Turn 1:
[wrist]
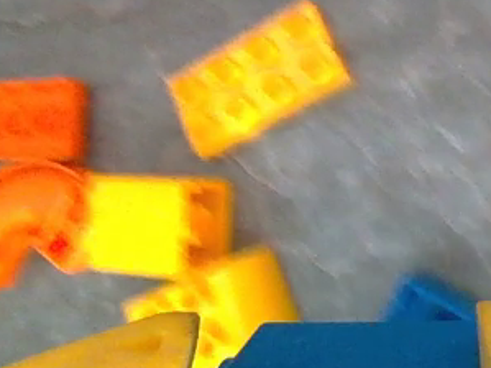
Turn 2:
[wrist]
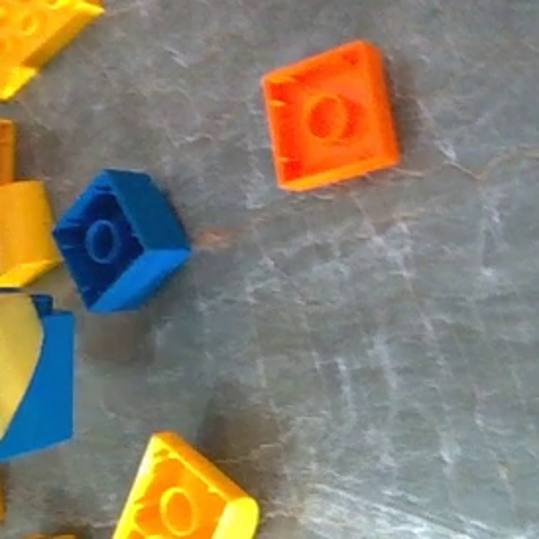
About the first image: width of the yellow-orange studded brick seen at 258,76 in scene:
1.3 inches
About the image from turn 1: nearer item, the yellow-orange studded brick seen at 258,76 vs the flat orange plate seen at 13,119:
the yellow-orange studded brick
